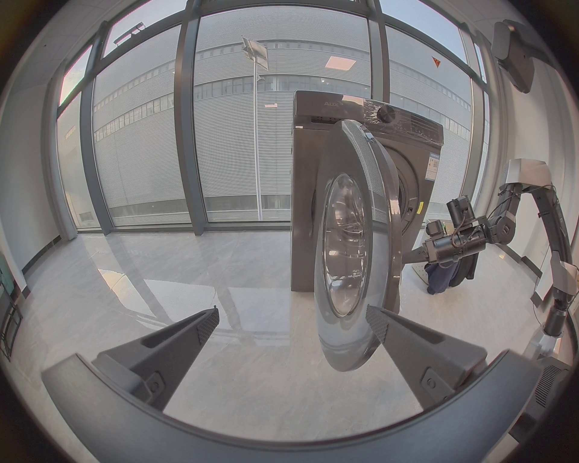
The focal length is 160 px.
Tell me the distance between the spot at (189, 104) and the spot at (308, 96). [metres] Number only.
1.129

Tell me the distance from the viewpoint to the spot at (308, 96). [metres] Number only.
0.373

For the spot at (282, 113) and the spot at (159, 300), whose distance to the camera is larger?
spot at (282, 113)

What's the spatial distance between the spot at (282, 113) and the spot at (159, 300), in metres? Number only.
1.441

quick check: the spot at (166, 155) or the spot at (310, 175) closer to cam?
spot at (310, 175)

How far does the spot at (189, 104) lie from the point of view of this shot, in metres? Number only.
0.874

